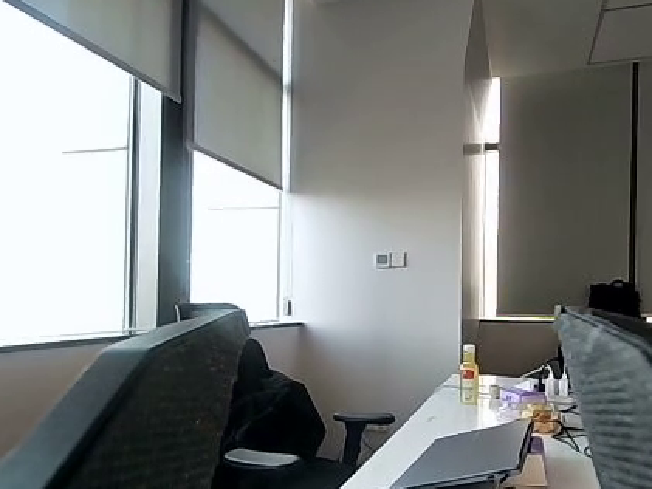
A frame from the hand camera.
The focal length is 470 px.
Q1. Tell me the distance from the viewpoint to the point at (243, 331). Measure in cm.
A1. 9.8

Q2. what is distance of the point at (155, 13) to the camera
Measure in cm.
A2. 183.5

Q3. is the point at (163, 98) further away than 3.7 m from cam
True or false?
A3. False.

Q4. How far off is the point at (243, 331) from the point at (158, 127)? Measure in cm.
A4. 182.2

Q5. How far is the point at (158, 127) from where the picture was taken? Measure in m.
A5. 1.783

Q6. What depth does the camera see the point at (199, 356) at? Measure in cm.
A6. 8.0

